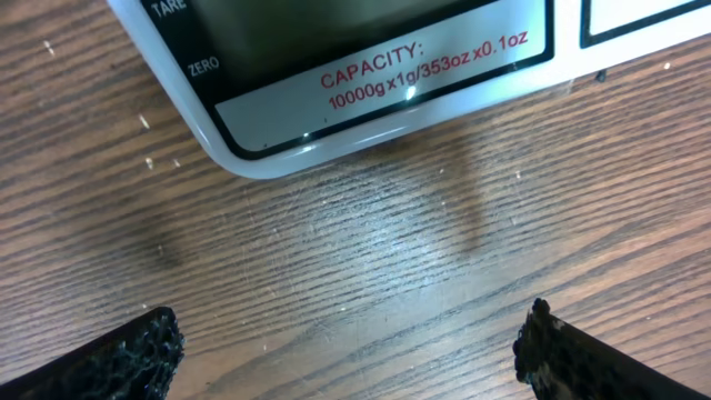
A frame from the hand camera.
the spot at (606,230) camera distance: 11.3 centimetres
the spot at (506,265) / the spot at (694,297) distance: 7.7 centimetres
the spot at (694,297) distance from lens: 13.0 centimetres
more distant of the spot at (506,265) / the spot at (640,373): The spot at (506,265)
